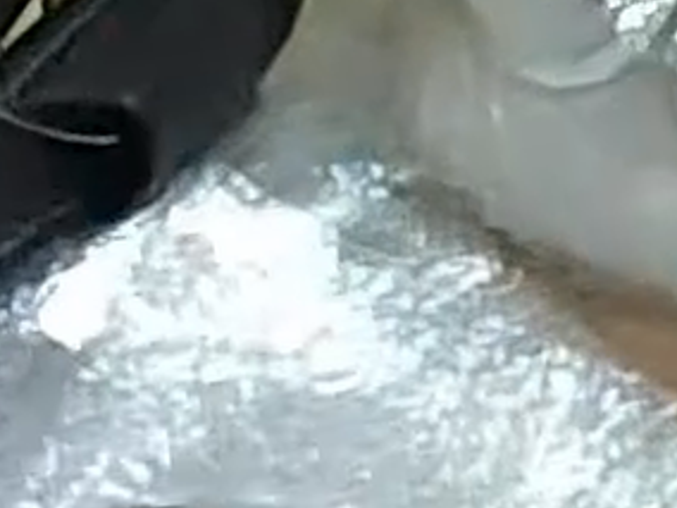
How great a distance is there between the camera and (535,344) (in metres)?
0.797

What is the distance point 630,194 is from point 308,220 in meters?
0.141

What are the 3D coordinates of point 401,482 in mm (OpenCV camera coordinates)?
(25, 92, 758)

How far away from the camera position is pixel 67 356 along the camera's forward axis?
755 mm

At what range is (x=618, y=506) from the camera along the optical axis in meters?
0.764

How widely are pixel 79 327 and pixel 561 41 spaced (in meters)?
0.250

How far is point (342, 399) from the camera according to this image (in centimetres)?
77.1

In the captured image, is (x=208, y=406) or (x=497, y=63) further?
(x=497, y=63)

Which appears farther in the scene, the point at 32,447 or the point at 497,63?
the point at 497,63

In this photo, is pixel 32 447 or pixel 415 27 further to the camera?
pixel 415 27

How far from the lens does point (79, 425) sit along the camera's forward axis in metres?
0.744

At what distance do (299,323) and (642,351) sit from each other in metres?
0.149

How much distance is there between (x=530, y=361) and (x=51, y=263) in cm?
20.6

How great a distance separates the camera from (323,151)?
82.2 cm

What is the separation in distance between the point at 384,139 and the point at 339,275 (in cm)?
6.9

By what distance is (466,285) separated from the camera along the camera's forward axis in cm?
80.5

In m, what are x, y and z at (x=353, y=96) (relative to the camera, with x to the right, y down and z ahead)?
(0.007, -0.071, 0.834)

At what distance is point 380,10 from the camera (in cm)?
85.2

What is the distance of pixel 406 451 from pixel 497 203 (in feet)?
0.399

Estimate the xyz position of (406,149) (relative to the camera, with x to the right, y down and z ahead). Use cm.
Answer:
(3.0, -4.6, 82.1)

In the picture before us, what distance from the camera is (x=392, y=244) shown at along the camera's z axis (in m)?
0.812
